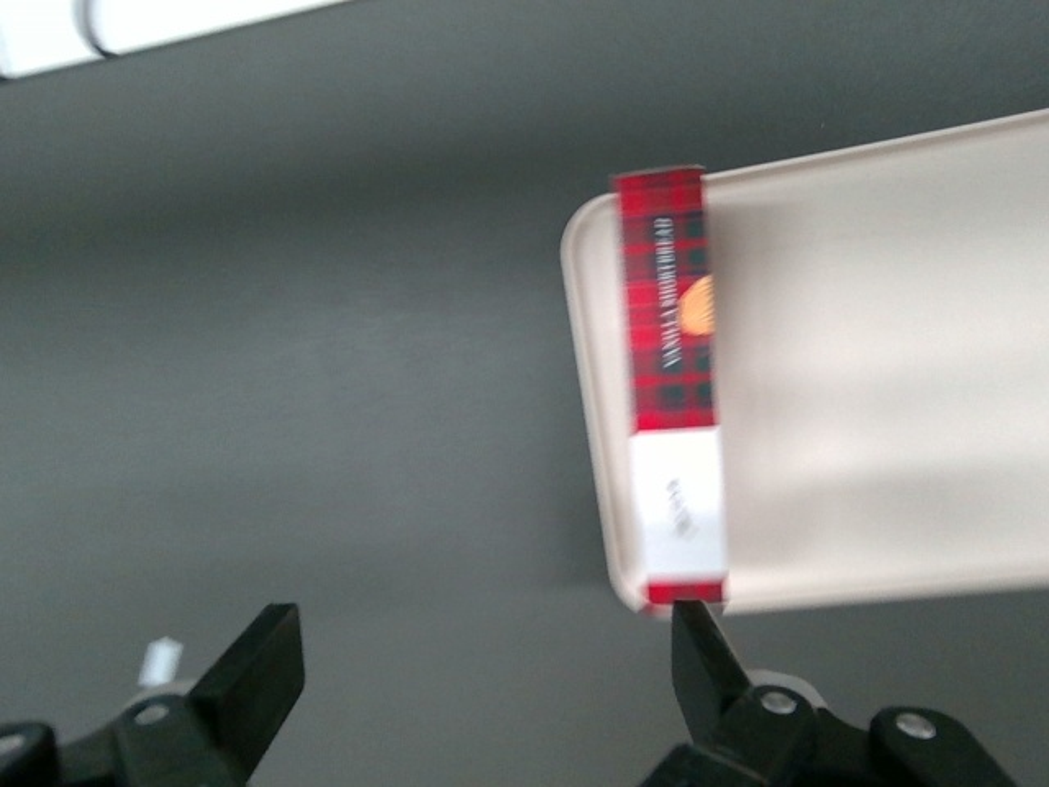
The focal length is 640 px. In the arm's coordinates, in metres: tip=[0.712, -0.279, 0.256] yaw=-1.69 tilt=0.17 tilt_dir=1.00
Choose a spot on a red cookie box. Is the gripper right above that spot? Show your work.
Red cookie box: at (671, 377)
Going straight down, the gripper lands at: (568, 448)
Gap right in the image ≈ 0.056 m
Gap up in the image ≈ 0.050 m
Image right, in the arm's axes = (cos(yaw), sin(yaw)) = (cos(-1.69), sin(-1.69)) = (-0.119, -0.993)
Image up, in the arm's axes = (-sin(yaw), cos(yaw)) = (0.993, -0.119)
Move = gap right · image right + gap up · image up = 0.056 · (-0.119, -0.993) + 0.050 · (0.993, -0.119) = (0.043, -0.062) m
Target = tip + move = (0.712, -0.279) + (0.043, -0.062) = (0.755, -0.341) m
Length of the move = √(0.043² + (-0.062)²) = 0.075 m
Lined up (within 0.02 m)? 0.075 ≥ 0.02, so no
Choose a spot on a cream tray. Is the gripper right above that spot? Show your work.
Cream tray: at (885, 361)
Going straight down, the gripper lands at: (568, 448)
Gap right in the image ≈ 0.187 m
Gap up in the image ≈ 0.054 m
Image right, in the arm's axes = (cos(yaw), sin(yaw)) = (cos(-1.69), sin(-1.69)) = (-0.119, -0.993)
Image up, in the arm's axes = (-sin(yaw), cos(yaw)) = (0.993, -0.119)
Move = gap right · image right + gap up · image up = 0.187 · (-0.119, -0.993) + 0.054 · (0.993, -0.119) = (0.031, -0.192) m
Target = tip + move = (0.712, -0.279) + (0.031, -0.192) = (0.743, -0.471) m
Length of the move = √(0.031² + (-0.192)²) = 0.194 m
Lined up (within 0.02 m)? 0.194 ≥ 0.02, so no
